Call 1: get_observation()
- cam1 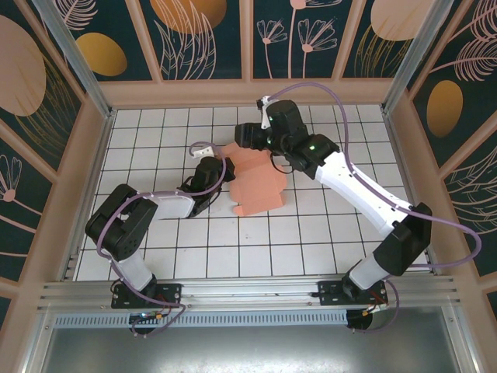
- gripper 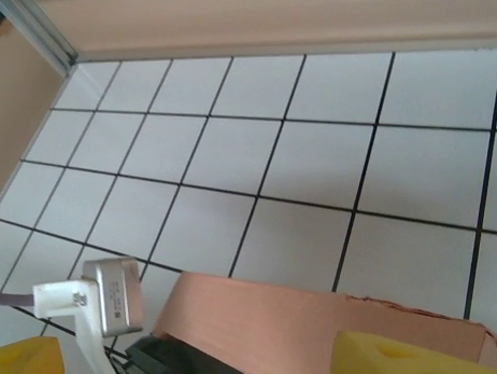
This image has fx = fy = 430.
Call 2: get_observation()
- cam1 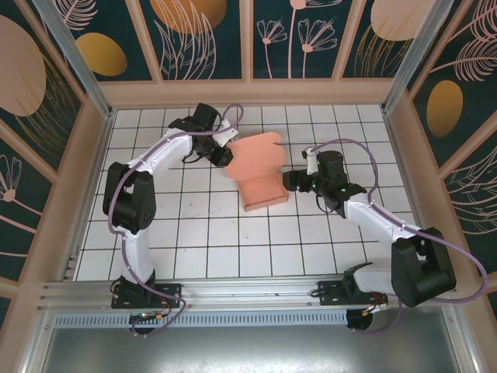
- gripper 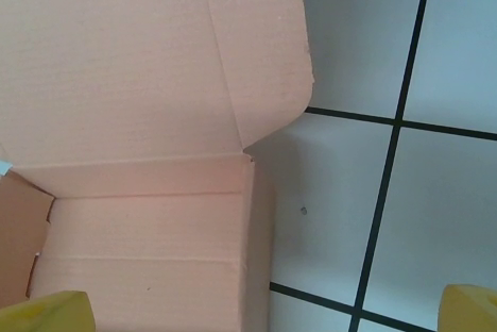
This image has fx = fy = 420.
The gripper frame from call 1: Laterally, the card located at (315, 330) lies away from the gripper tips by 4 cm to the right.
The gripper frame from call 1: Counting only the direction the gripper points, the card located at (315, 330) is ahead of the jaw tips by 5 cm.
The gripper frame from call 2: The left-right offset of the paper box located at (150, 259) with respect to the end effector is 6 cm to the left.
